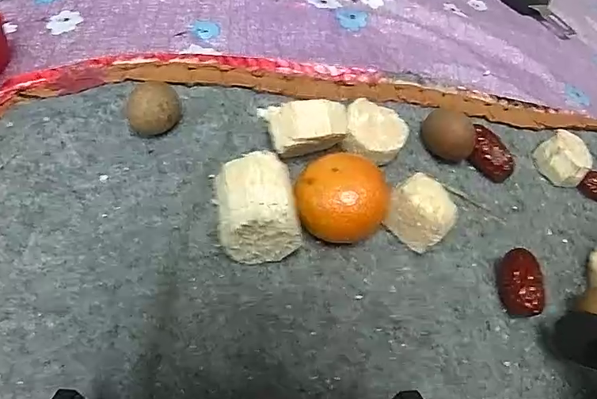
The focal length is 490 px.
Told to pick the object farther right in the photo, which should the robot choose: the orange seen at (343, 190) or the brown fruit seen at (519, 272)?
A) the brown fruit B) the orange
A)
Is the orange seen at (343, 190)'s pixel column index in the image lower than the brown fruit seen at (519, 272)'s?
A) yes B) no
A)
